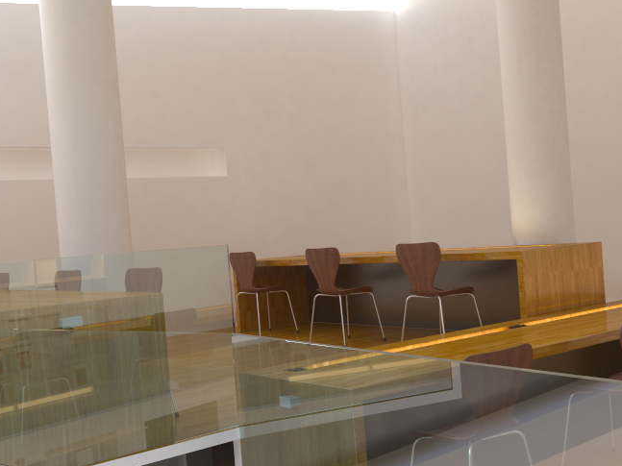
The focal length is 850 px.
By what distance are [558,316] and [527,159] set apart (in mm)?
1408

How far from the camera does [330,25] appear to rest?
28.5 feet

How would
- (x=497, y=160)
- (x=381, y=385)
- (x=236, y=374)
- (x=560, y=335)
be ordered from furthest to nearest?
(x=497, y=160) > (x=560, y=335) > (x=236, y=374) > (x=381, y=385)

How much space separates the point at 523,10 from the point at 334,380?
12.0ft

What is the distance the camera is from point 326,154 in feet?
28.1

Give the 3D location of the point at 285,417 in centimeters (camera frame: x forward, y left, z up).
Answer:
(326, 10, -71)

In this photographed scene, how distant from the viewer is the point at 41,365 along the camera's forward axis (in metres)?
3.08

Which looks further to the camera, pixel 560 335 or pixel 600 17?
pixel 600 17

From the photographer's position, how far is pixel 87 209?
16.9 ft

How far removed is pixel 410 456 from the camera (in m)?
2.61

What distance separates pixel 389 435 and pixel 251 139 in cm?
565

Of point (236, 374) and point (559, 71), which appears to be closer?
point (236, 374)

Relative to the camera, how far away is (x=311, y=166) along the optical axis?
8459mm

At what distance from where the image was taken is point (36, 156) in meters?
7.10

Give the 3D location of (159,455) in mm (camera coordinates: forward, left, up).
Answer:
(3356, 592, -872)

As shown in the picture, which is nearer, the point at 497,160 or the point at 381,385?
the point at 381,385

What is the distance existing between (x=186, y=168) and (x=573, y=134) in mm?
3494

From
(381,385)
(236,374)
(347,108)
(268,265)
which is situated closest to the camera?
(381,385)

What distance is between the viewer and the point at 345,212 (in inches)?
342

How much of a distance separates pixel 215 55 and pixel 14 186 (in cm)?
221

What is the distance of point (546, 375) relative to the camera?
2.10 m

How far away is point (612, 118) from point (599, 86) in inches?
12.1

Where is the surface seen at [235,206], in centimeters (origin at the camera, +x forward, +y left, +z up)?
(793, 70, 25)
